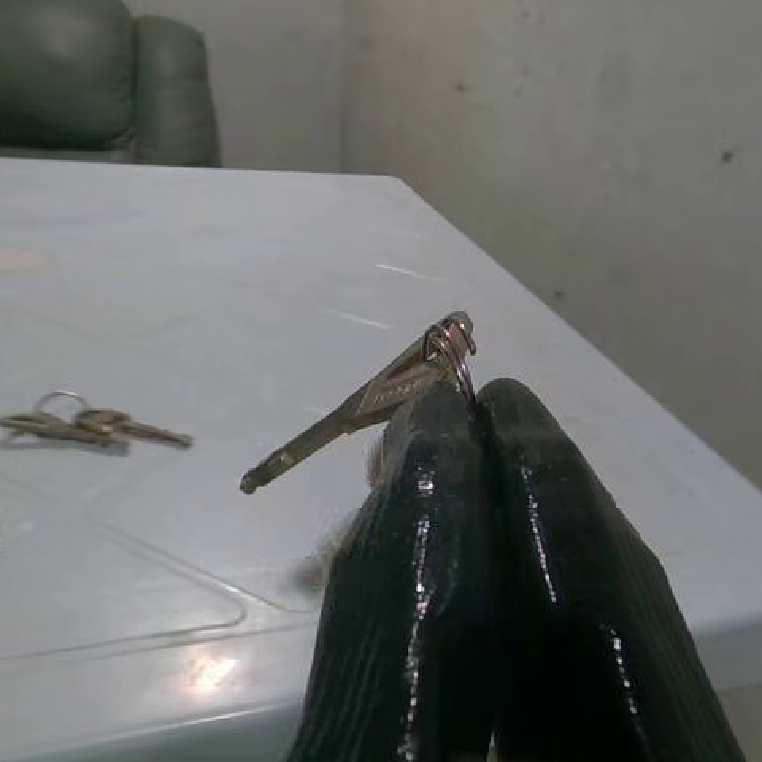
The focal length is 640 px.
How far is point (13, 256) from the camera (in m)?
0.478
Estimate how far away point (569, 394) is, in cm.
36.7
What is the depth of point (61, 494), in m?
0.251
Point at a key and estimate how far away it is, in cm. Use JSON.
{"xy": [107, 421], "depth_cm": 29.1}
